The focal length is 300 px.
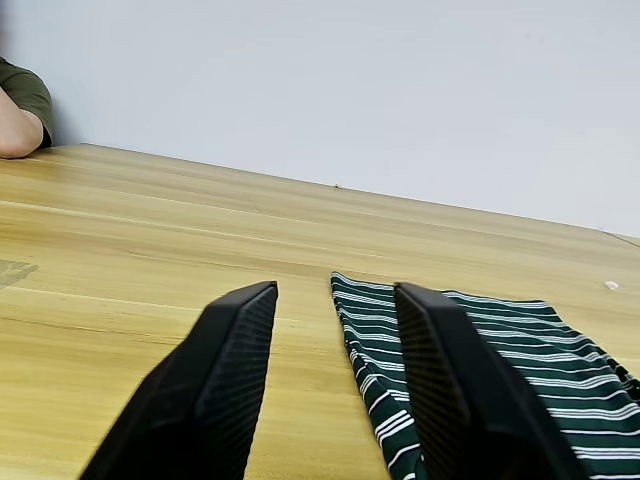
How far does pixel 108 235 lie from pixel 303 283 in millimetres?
239

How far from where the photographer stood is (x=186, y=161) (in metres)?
0.758

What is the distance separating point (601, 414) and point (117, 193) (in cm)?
64.7

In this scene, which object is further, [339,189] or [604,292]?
[339,189]

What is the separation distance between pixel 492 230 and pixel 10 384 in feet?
2.657

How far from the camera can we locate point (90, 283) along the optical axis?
10.99 inches

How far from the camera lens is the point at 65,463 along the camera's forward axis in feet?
0.515

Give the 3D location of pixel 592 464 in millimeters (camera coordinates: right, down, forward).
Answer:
(178, 136, 197)

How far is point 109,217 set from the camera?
0.401 meters

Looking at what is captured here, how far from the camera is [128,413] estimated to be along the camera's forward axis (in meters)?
0.052

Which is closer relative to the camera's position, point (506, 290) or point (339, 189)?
point (506, 290)

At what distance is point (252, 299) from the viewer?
3.04 inches

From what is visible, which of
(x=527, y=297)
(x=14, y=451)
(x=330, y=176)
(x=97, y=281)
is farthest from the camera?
(x=330, y=176)

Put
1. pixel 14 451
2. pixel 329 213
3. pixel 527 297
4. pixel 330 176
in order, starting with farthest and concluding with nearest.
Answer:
1. pixel 330 176
2. pixel 329 213
3. pixel 527 297
4. pixel 14 451

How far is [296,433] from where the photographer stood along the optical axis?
0.194 m

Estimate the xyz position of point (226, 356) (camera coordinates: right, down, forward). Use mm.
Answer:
(-20, 19, 61)

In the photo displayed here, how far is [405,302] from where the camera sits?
85mm

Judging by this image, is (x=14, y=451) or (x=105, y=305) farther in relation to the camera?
(x=105, y=305)

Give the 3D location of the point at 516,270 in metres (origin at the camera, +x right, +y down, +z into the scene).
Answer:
(0.327, 0.016, 0.519)

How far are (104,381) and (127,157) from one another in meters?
0.645

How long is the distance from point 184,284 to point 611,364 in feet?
1.415

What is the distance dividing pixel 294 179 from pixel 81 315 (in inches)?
25.18

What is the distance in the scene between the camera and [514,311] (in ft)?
1.249
